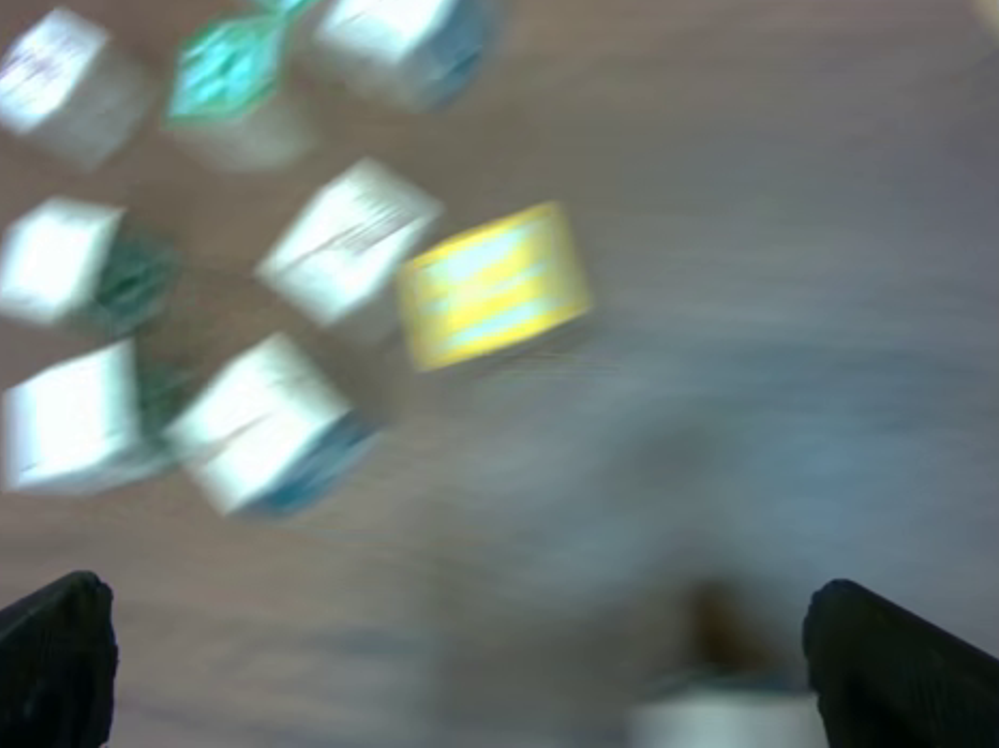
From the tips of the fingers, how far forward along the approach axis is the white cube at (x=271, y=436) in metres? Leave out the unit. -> 0.074
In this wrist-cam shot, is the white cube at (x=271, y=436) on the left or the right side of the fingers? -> left
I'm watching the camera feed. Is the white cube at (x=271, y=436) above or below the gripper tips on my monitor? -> above
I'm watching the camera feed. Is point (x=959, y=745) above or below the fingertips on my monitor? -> below
